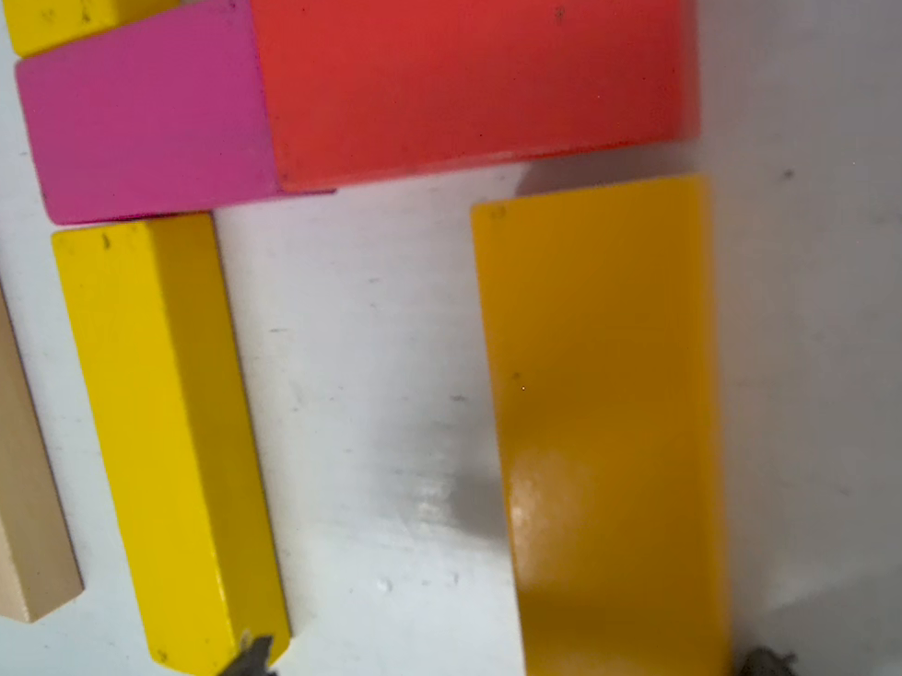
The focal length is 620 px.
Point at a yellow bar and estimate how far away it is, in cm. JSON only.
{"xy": [140, 272], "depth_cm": 11.3}
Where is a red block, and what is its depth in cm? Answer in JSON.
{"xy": [484, 33], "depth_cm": 7.5}
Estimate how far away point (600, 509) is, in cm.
8.1
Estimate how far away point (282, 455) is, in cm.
12.8
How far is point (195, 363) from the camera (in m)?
0.118
